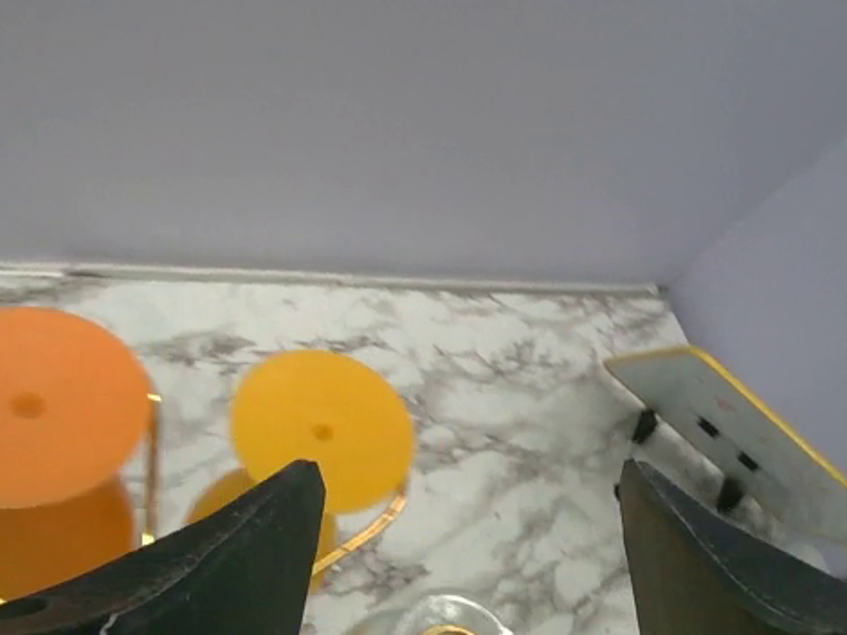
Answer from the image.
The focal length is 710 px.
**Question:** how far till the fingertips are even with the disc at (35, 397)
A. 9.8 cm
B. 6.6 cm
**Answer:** B

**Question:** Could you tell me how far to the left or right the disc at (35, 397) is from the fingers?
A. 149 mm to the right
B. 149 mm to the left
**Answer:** B

